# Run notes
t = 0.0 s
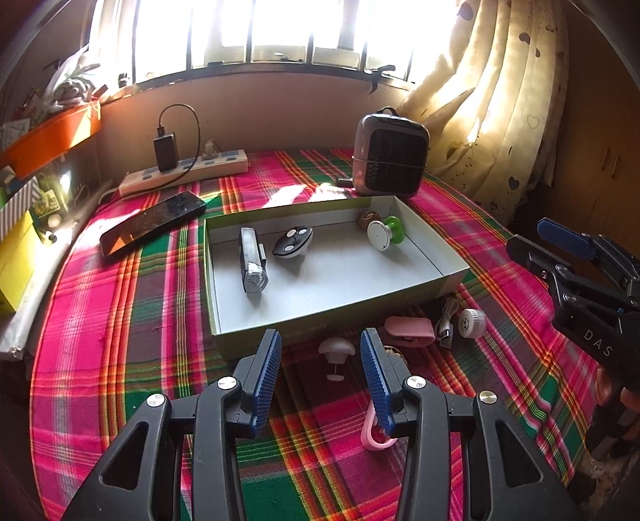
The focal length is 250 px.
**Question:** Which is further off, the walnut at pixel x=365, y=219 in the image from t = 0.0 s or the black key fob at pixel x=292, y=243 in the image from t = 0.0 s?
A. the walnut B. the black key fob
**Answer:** A. the walnut

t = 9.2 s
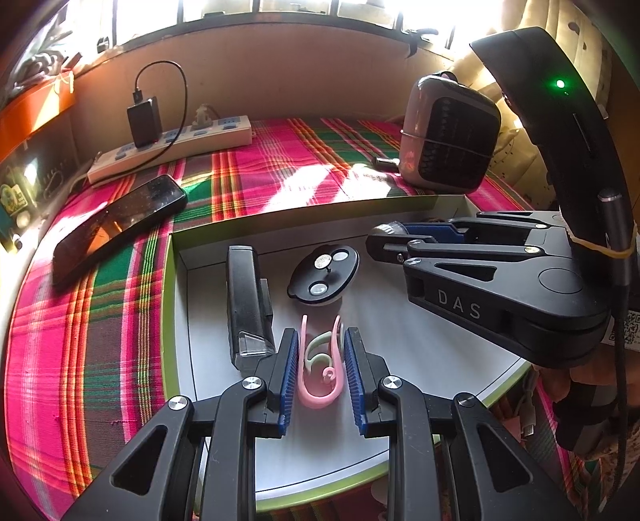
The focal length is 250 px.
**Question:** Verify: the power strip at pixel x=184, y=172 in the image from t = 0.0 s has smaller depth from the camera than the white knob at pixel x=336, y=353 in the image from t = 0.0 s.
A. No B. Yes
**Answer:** A. No

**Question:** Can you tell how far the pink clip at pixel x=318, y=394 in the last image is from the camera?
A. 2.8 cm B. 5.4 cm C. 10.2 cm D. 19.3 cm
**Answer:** C. 10.2 cm

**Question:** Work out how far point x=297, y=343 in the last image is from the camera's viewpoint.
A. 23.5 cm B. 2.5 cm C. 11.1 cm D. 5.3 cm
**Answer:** C. 11.1 cm

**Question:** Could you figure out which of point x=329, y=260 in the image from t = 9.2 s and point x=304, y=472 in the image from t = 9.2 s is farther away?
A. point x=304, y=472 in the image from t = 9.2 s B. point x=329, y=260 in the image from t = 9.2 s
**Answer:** B. point x=329, y=260 in the image from t = 9.2 s

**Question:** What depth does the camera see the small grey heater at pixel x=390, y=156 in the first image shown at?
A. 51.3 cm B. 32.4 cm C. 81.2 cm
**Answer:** B. 32.4 cm

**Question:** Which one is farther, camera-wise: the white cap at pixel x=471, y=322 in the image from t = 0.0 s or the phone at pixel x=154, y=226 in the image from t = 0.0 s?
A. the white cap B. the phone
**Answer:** B. the phone

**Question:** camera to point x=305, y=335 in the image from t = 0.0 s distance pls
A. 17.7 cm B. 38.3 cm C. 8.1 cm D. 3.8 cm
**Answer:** A. 17.7 cm

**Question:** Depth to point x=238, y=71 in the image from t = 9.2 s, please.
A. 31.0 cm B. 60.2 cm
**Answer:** A. 31.0 cm

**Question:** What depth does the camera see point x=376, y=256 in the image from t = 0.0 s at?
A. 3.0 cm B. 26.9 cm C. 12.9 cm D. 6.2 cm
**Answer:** B. 26.9 cm

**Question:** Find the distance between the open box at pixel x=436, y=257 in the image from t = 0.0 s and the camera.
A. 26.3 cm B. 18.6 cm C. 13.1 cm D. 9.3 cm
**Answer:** A. 26.3 cm

